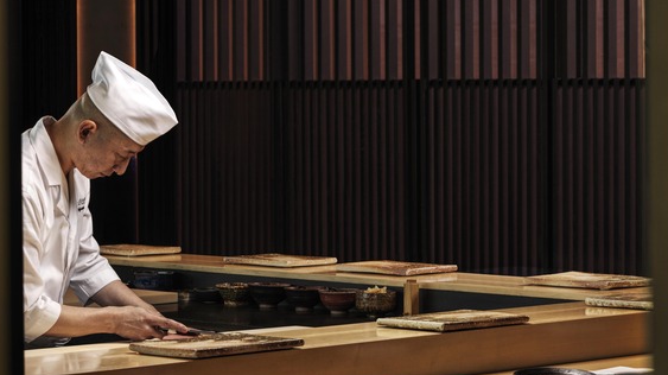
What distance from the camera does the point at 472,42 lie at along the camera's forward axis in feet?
22.9

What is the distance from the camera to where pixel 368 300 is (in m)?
4.12

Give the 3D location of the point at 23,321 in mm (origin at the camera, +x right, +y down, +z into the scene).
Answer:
(-108, 46, 468)

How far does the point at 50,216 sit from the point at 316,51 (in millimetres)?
4045

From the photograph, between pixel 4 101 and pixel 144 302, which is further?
pixel 144 302

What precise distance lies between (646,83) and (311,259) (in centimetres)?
446

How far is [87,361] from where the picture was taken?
2627 millimetres

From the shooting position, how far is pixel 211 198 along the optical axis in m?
7.88

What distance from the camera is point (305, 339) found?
292 centimetres

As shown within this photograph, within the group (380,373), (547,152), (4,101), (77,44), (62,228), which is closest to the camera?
(4,101)

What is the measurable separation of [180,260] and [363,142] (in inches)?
96.6

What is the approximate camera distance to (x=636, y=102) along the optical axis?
21.4 feet

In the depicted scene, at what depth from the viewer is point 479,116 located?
22.8ft

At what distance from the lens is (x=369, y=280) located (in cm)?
434

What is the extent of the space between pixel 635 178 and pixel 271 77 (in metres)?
2.20

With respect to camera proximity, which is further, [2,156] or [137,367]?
[137,367]

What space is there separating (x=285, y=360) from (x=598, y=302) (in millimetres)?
1256

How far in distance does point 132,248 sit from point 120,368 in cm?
281

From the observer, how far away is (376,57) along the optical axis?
729 centimetres

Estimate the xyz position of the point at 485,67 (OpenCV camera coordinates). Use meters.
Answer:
(0.77, -0.61, 6.93)

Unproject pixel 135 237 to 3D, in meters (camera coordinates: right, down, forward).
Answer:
(-1.20, 0.30, 8.14)

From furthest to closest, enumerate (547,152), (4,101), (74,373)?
(547,152)
(74,373)
(4,101)

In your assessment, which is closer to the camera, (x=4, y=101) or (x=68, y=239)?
(x=4, y=101)
